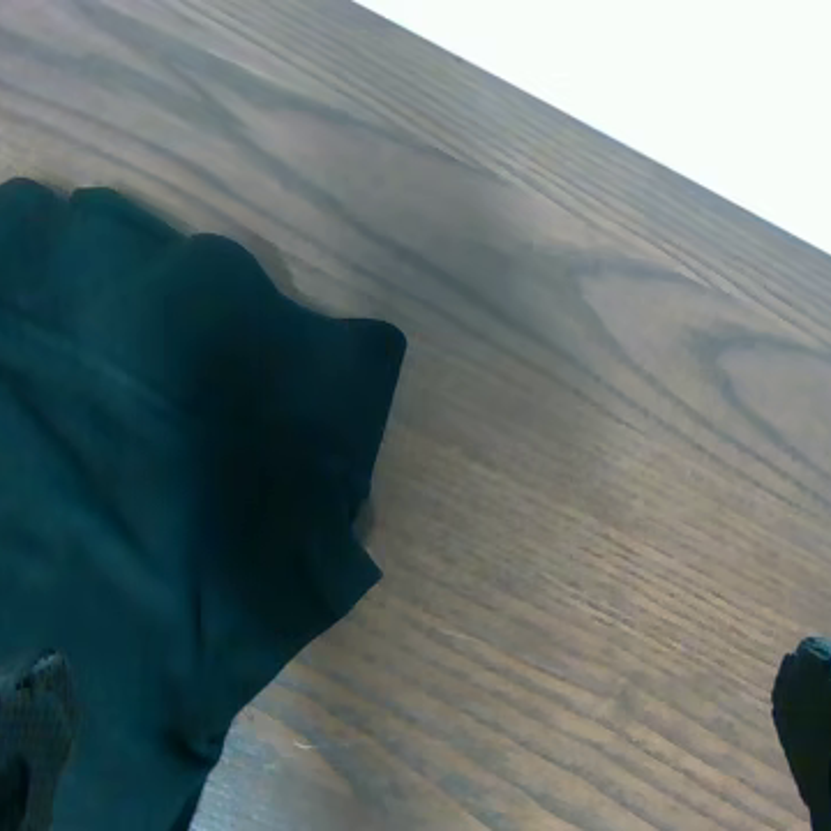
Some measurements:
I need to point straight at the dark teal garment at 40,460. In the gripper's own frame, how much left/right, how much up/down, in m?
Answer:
left 0.124 m, then down 0.046 m
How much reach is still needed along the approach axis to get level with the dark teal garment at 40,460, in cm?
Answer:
13.8 cm
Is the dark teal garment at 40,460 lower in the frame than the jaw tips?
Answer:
no
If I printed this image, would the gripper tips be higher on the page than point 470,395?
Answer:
no
